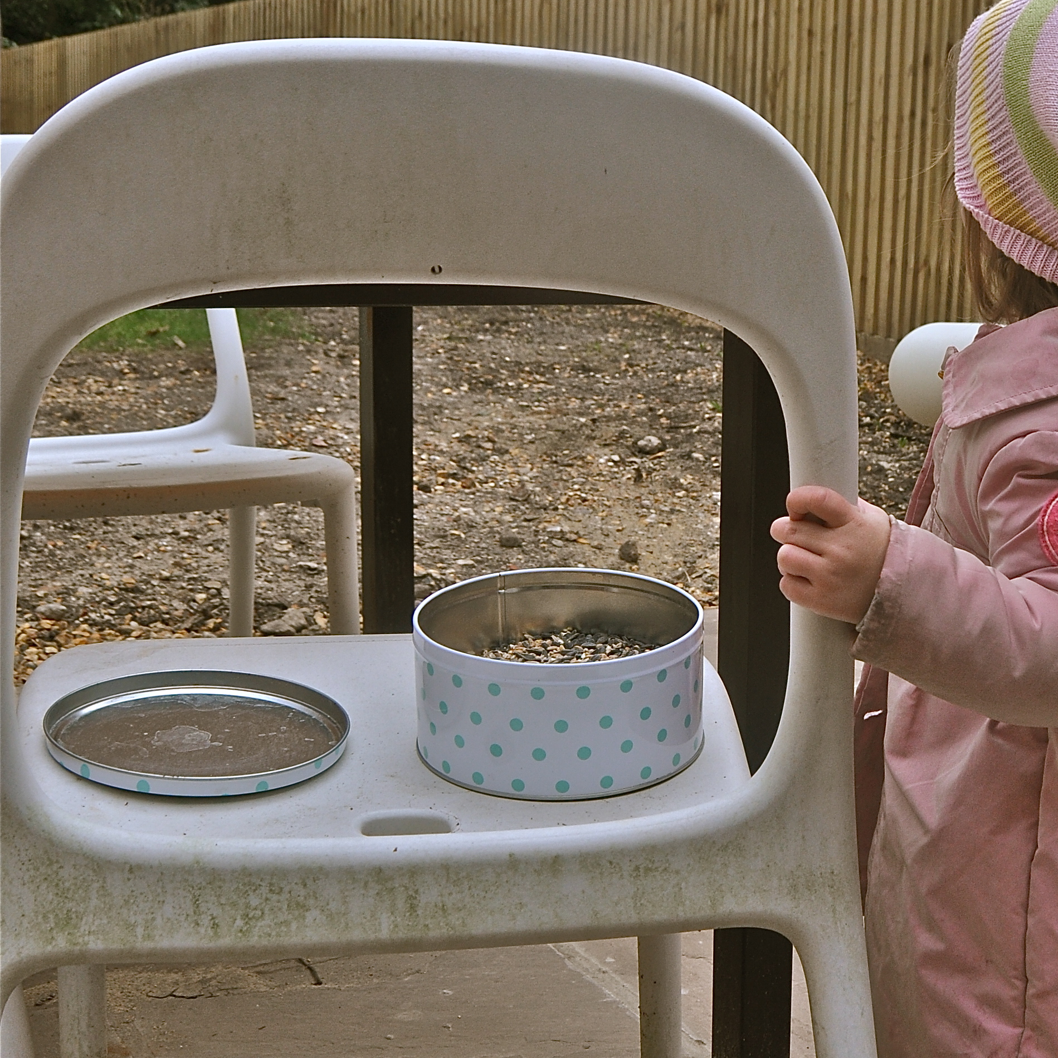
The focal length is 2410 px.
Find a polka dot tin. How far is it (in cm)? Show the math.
Location: (560, 696)
Edge pixels: (419, 688), (703, 681)
Size in the image = √((703 − 419)² + (688 − 681)²) = 284 px
Physical size ≈ 17.9 cm
Distance from the camera = focal length × physical size ÷ size in the image = 2410 × 17.9 ÷ 284 = 151.9 cm
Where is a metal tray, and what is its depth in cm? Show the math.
Location: (196, 734)
Edge pixels: (44, 734), (347, 734)
Size in the image = 347 − 44 = 303 px
Physical size ≈ 19.9 cm
Distance from the camera = focal length × physical size ÷ size in the image = 2410 × 19.9 ÷ 303 = 158.3 cm
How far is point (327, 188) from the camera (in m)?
1.313
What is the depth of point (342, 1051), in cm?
218.2
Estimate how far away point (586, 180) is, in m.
1.341
